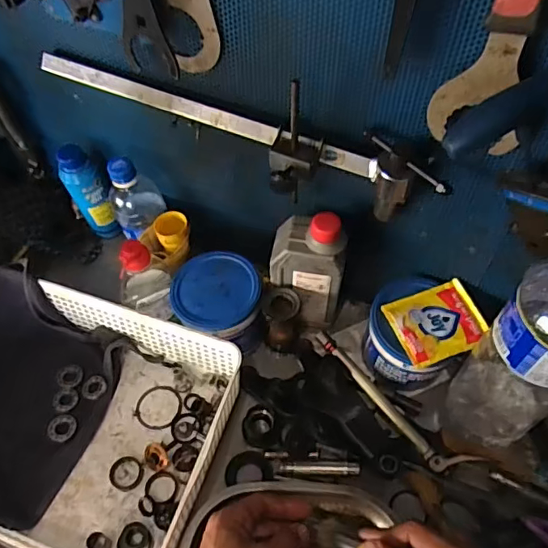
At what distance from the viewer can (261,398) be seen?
1.990 feet

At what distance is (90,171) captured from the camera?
65.1 centimetres

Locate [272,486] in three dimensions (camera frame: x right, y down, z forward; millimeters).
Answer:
(-1, 218, 538)

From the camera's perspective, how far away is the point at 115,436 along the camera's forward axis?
0.59 metres

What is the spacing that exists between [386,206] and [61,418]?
0.43 meters

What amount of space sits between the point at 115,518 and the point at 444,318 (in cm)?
40.3

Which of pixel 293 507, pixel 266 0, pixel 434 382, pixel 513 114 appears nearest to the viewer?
pixel 513 114

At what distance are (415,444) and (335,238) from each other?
23.9cm

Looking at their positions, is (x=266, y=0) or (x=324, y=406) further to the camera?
(x=324, y=406)

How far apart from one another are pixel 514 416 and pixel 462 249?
20.3 centimetres

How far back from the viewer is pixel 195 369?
630mm

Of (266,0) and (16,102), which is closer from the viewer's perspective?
(266,0)

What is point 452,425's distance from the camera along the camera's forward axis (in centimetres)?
59.6

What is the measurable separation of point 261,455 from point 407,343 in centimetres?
20.1

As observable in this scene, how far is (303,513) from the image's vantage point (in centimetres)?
48.5

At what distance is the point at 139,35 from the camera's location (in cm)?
49.1

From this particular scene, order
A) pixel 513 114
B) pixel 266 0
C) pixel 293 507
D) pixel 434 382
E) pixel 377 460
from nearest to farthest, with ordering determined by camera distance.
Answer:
pixel 513 114, pixel 266 0, pixel 293 507, pixel 377 460, pixel 434 382

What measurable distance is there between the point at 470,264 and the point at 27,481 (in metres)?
0.52

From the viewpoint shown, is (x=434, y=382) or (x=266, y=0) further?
(x=434, y=382)

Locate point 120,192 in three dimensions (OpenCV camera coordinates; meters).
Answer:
(-0.187, -0.099, 0.637)

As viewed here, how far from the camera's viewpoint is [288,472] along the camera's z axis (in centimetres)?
55.4

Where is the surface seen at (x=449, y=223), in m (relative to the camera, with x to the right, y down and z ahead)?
(0.178, -0.051, 0.532)

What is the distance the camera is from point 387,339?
56.6 cm
